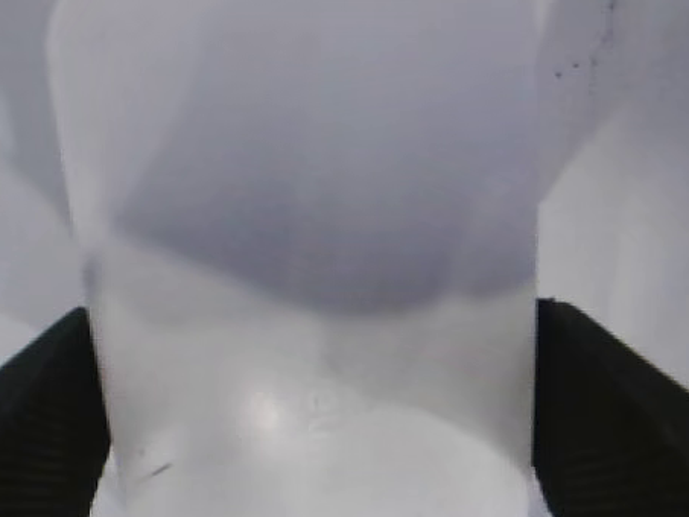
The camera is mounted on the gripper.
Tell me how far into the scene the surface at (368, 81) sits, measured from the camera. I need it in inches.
3.7in
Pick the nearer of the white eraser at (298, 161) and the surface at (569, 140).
The white eraser at (298, 161)
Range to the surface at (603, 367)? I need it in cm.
9.7cm
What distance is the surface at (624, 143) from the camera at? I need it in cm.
14.2cm
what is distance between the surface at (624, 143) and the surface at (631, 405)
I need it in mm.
69mm
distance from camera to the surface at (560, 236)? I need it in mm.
149mm
